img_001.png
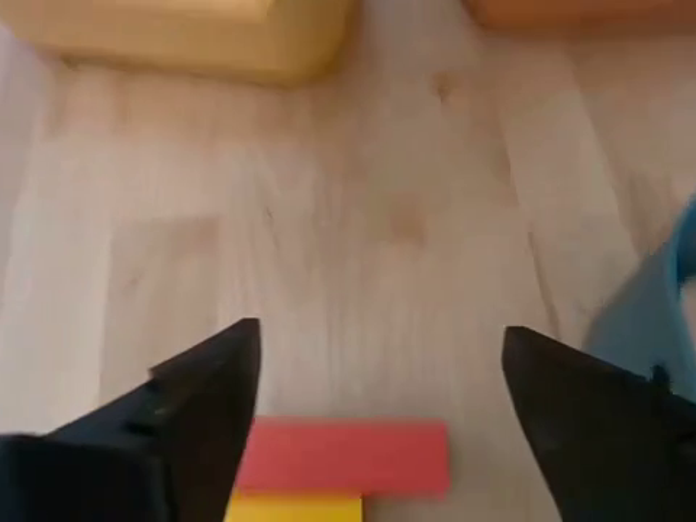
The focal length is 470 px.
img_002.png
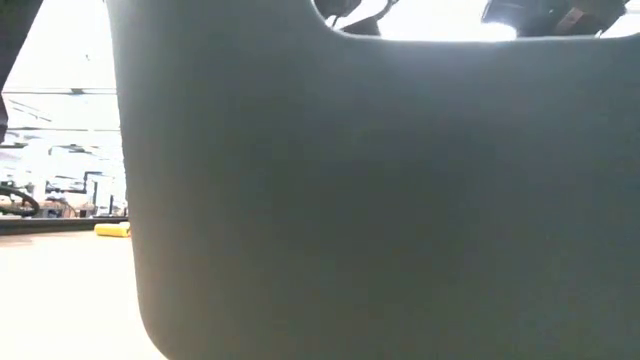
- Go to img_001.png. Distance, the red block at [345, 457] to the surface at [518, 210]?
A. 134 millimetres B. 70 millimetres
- A
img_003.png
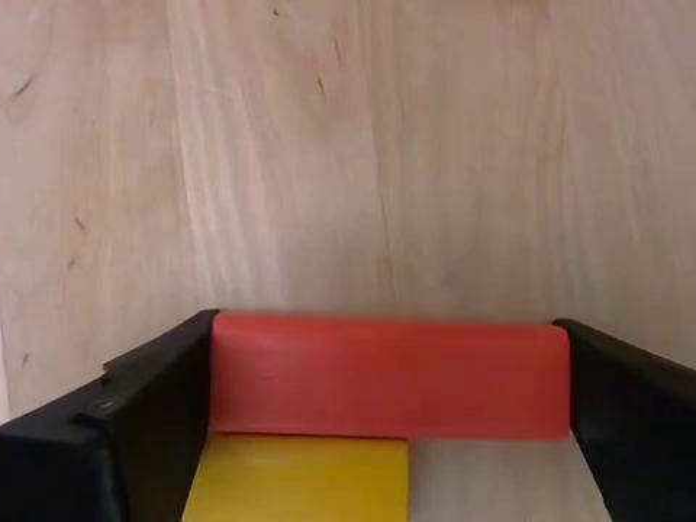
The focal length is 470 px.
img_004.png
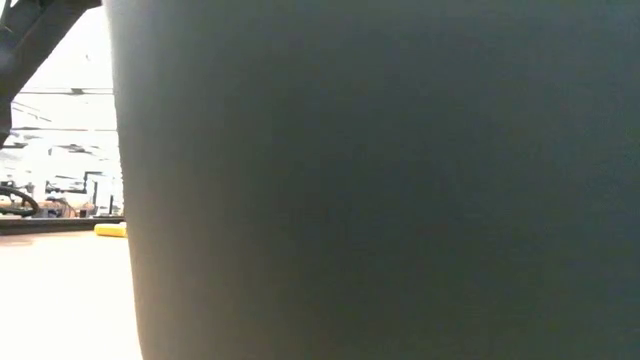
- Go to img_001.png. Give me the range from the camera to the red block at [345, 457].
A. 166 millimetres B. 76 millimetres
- A
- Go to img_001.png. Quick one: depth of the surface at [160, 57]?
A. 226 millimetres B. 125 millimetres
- A
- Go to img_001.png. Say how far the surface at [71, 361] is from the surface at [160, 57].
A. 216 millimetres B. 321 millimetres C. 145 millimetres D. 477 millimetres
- C
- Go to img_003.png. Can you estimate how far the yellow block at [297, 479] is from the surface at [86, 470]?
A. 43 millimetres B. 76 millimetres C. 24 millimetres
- A
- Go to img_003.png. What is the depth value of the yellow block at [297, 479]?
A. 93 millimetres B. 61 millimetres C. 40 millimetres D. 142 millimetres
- A
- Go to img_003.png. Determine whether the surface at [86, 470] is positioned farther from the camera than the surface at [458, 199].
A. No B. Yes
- A
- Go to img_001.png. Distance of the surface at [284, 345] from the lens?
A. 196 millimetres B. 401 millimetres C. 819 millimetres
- A
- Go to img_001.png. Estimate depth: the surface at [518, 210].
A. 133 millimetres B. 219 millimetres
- B
